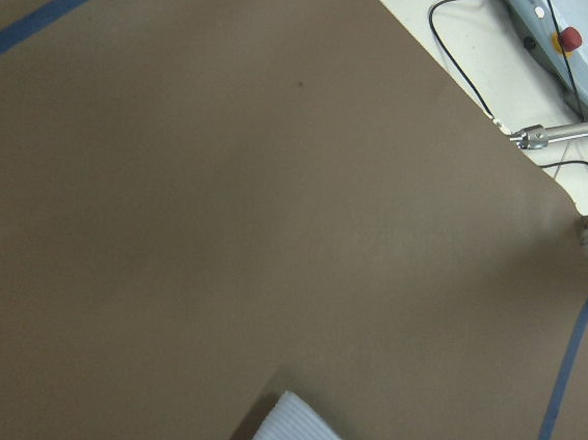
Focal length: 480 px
Between the surface at (480, 322) and the surface at (228, 335), which is at greater depth?
The surface at (480, 322) is more distant.
What is the depth value of the surface at (34, 207)?
Close to 22.9 cm.
Need depth of the surface at (187, 258) from the camera.
I'd estimate 25.3 cm.
Looking at this photo, what's the depth of the surface at (191, 140)?
It's roughly 27.3 cm from the lens.
